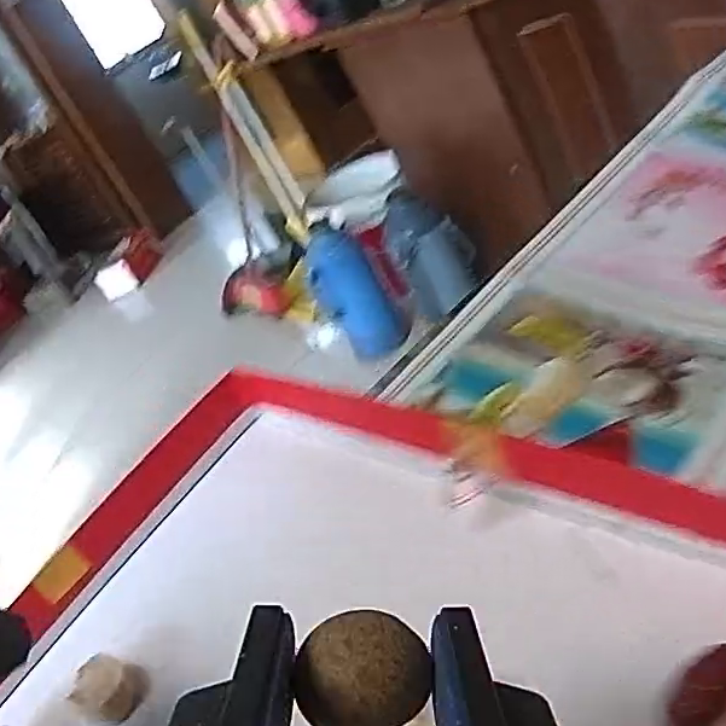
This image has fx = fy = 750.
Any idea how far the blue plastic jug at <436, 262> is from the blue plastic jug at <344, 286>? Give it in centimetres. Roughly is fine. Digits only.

23

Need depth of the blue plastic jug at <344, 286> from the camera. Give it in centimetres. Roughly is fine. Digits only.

173

